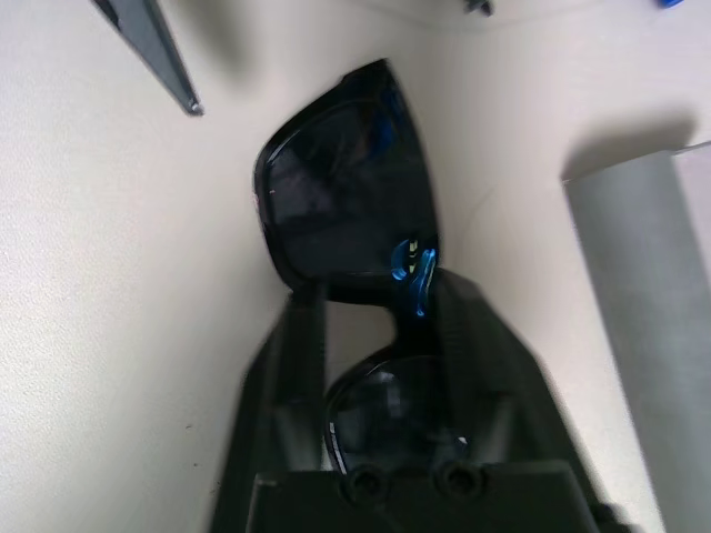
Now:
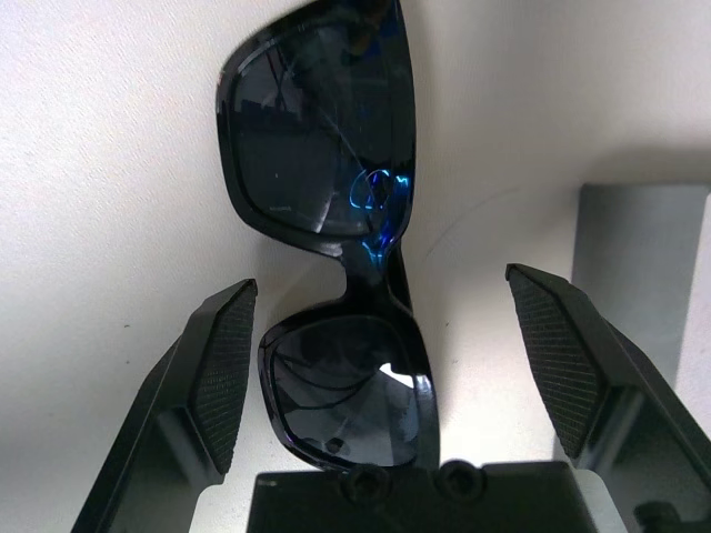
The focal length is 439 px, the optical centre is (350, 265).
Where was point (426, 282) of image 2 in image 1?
hidden
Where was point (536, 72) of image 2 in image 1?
[486, 104]
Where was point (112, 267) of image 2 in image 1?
[166, 370]
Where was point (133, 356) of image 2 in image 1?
[201, 457]
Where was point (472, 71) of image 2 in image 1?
[434, 117]
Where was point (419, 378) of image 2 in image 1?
hidden
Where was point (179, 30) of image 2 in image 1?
[186, 151]
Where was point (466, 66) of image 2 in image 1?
[427, 114]
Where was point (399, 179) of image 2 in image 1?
moved
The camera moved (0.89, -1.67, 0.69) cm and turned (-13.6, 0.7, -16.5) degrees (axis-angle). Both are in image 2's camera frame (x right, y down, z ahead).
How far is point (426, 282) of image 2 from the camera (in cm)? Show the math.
Same point in image 1: hidden, so can't triangulate
Depth ≈ 13.9 cm
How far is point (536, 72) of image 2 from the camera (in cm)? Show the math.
Same point in image 1: (486, 104)
Lens distortion: small
Corrected for the turn = (486, 104) rotated by (13.6, -0.7, 16.5) degrees = (556, 27)
Parallax in y = 27 - 72 = -45 px
Pixels from centre = 27 - 265 = -238 px
Depth = (focal length × move down - pixels from centre × move ahead) / parallax = (439 × (-1.67) - (-238) × 0.69) / (-45) = (-733.13 - (-164.22)) / (-45) = -568.91 / (-45) = 12.6 cm
